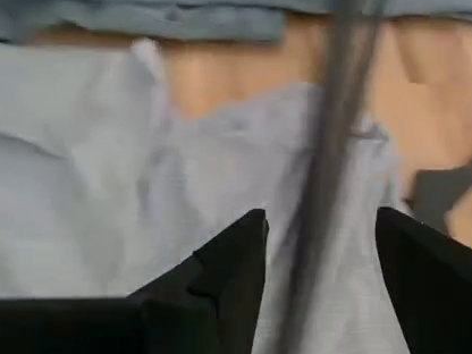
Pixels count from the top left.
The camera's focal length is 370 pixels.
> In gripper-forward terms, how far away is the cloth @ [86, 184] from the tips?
177 millimetres
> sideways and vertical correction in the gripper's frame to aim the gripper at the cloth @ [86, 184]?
left: 178 millimetres; down: 62 millimetres
